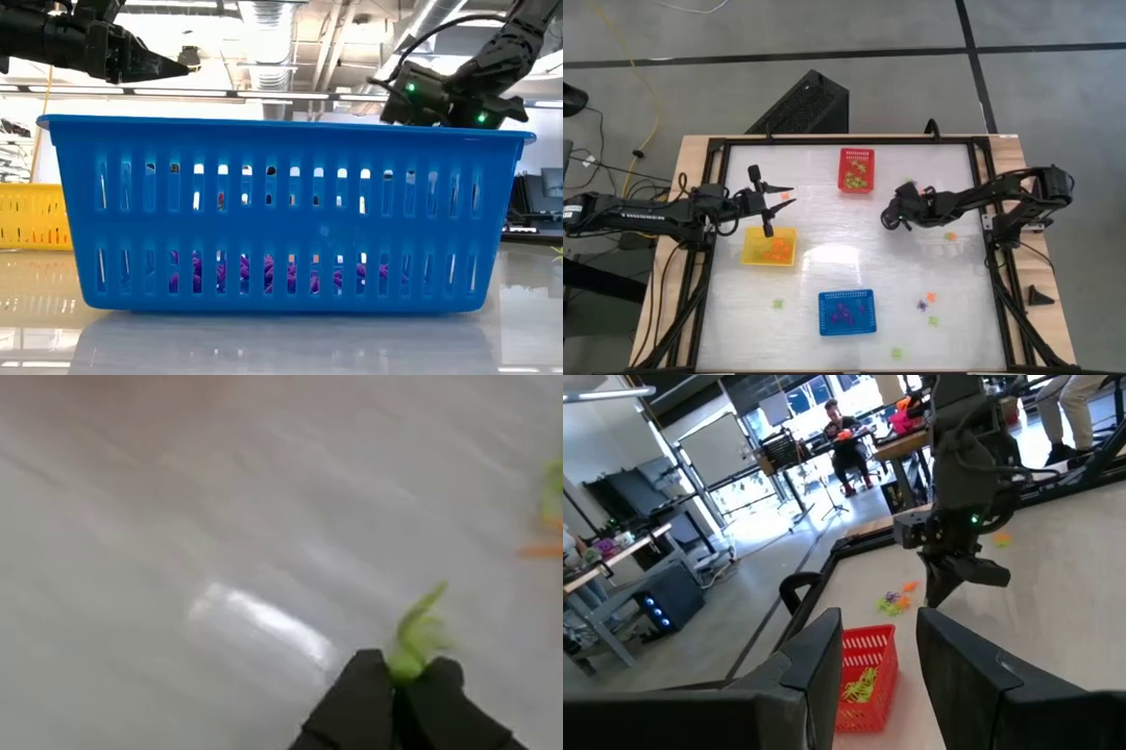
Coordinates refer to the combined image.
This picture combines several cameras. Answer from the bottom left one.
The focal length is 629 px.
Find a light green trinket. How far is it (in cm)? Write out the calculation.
Position in the image: (420, 632)
Edge pixels: (403, 615), (440, 652)
Size in the image = √((440 - 403)² + (652 - 615)²) = 52 px
Real size ≈ 1.0 cm
Distance = focal length · real size / size in the image = 629 · 1.0 / 52 = 12.1 cm
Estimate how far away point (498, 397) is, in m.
0.141
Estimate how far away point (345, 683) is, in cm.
9.1
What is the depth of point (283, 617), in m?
0.124
